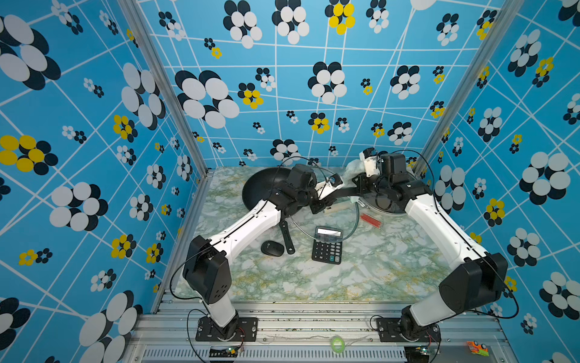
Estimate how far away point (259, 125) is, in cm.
106.1
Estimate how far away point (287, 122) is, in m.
1.046
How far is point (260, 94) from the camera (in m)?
0.940
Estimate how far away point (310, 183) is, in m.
0.743
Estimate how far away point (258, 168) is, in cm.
124.7
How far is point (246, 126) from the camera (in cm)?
106.1
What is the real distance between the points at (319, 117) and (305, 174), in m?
0.513
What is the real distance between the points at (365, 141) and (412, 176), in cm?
28.3
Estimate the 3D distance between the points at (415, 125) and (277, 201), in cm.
83.9
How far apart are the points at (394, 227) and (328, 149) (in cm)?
50.1
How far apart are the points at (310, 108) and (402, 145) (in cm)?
51.2
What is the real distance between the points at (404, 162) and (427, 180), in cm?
68.7
